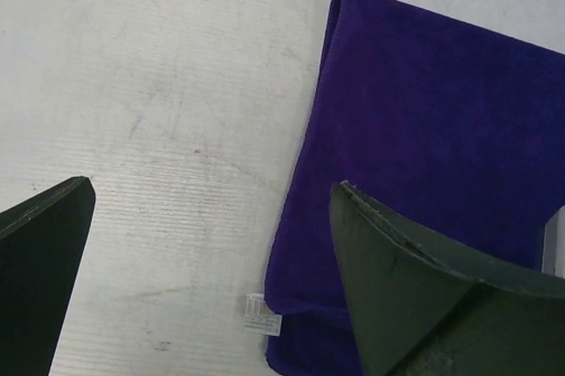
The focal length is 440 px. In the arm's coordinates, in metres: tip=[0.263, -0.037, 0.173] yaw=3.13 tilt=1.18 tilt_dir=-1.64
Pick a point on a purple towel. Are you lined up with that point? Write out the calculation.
Purple towel: pixel (452, 119)
Where the gripper would land if lowered vertically: (187, 230)
Offset right in the picture ≈ 0.201 m
Offset up in the picture ≈ 0.089 m
Picture right, in the arm's axes = (cos(yaw), sin(yaw)) = (cos(3.13), sin(3.13)) = (-1.000, 0.012)
Picture up, in the arm's axes = (-sin(yaw), cos(yaw)) = (-0.012, -1.000)
Move = offset right × picture right + offset up × picture up = 0.201 × (-1.000, 0.012) + 0.089 × (-0.012, -1.000) = (-0.202, -0.087) m
New position = tip + move = (0.263, -0.037) + (-0.202, -0.087) = (0.061, -0.124) m
Distance to move = √((-0.202)² + (-0.087)²) = 0.220 m
Lined up (within 0.02 m)? 0.220 ≥ 0.02, so no
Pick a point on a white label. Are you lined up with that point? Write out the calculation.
White label: pixel (262, 320)
Where the gripper would land if lowered vertically: (187, 230)
Offset right in the picture ≈ 0.052 m
Offset up in the picture ≈ -0.058 m
Picture right, in the arm's axes = (cos(yaw), sin(yaw)) = (cos(3.13), sin(3.13)) = (-1.000, 0.012)
Picture up, in the arm's axes = (-sin(yaw), cos(yaw)) = (-0.012, -1.000)
Move = offset right × picture right + offset up × picture up = 0.052 × (-1.000, 0.012) + (-0.058) × (-0.012, -1.000) = (-0.051, 0.059) m
New position = tip + move = (0.263, -0.037) + (-0.051, 0.059) = (0.212, 0.022) m
Distance to move = √((-0.051)² + 0.059²) = 0.078 m
Lined up (within 0.02 m)? 0.078 ≥ 0.02, so no
